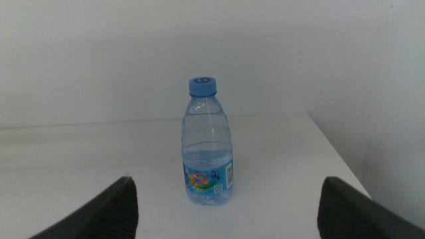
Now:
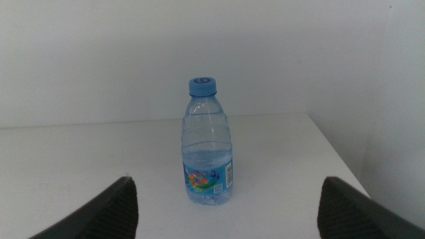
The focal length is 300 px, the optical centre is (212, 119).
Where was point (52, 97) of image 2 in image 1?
[52, 96]
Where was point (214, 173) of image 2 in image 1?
[214, 173]
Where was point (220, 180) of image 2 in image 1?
[220, 181]
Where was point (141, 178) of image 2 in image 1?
[141, 178]
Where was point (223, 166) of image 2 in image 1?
[223, 166]
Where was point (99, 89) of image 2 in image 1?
[99, 88]
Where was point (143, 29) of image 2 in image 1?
[142, 28]
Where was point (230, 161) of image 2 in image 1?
[231, 161]
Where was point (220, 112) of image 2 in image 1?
[220, 112]
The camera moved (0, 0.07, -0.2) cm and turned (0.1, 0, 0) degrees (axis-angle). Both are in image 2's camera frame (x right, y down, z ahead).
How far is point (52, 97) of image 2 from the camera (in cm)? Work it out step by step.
Same point in image 1: (52, 96)
Lens distortion: small
Without the rotation = (52, 96) rotated by (-0.1, 0, 0) degrees = (52, 97)
Parallax in x = 52 - 52 = 0 px, too small to triangulate
Depth by eye ~ 64.3 cm
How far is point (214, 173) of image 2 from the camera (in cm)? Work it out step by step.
Same point in image 1: (214, 173)
Lens distortion: small
Without the rotation = (214, 173) rotated by (-0.1, 0, 0) degrees = (214, 174)
Parallax in y = 174 - 173 = 1 px, too small to triangulate
Depth by eye ~ 37.2 cm
